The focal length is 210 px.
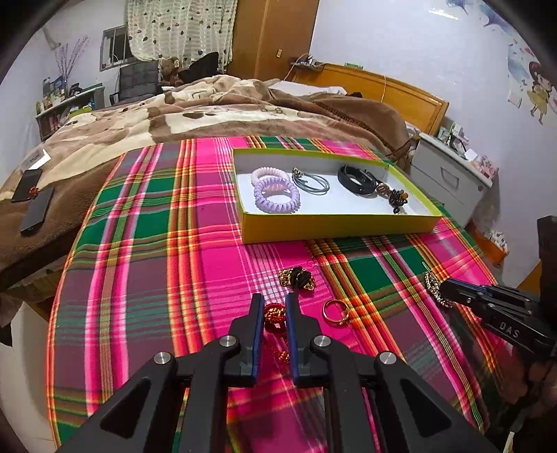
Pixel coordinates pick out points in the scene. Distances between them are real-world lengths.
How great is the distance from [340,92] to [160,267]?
1.697m

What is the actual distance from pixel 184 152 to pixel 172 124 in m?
0.415

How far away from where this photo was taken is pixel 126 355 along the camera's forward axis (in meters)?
0.103

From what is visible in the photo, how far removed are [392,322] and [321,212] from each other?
14.3 cm

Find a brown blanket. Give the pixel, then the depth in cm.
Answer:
(195,115), 64.3 cm

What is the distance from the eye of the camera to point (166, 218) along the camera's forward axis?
200 mm

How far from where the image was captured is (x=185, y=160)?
297 mm

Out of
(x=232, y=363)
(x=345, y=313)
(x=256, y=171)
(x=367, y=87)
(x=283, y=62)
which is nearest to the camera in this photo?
(x=232, y=363)

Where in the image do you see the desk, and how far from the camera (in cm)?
[146,244], 17.3 cm

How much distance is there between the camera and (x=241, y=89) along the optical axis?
101.7 cm

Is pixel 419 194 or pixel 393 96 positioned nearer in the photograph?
pixel 419 194

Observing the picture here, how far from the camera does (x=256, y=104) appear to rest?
34.45 inches

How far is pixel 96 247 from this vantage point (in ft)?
0.513

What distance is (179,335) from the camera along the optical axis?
0.410ft

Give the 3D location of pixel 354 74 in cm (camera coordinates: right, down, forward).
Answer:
(60.2, -129.0, 117.2)

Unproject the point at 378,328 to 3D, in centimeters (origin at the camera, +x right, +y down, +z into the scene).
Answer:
(8.3, 6.8, 15.0)

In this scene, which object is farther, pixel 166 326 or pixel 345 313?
pixel 345 313

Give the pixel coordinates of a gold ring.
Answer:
[335, 311]

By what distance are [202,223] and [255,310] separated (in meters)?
0.132

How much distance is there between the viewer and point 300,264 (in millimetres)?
185
